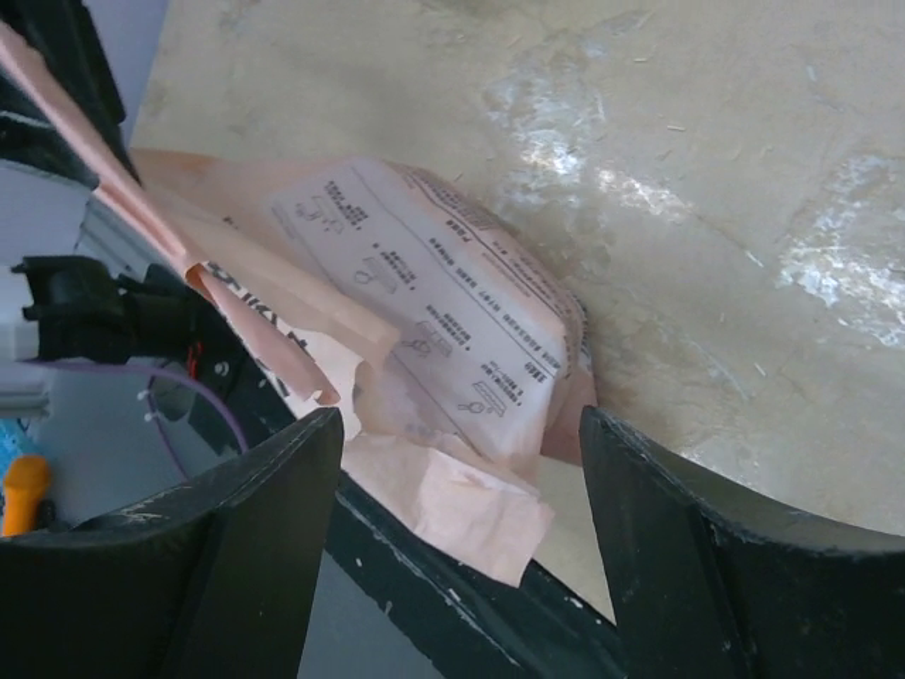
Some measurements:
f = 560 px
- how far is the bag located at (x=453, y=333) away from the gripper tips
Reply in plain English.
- The distance separating the bag located at (x=453, y=333) from the fingertips is 12.3 centimetres.
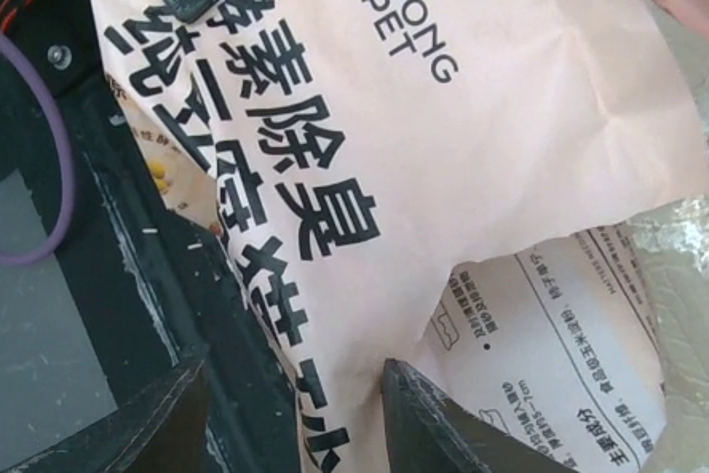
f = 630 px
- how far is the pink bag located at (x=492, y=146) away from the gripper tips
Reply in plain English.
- The distance separating the pink bag located at (x=492, y=146) from the fingertips is 7.2 centimetres.
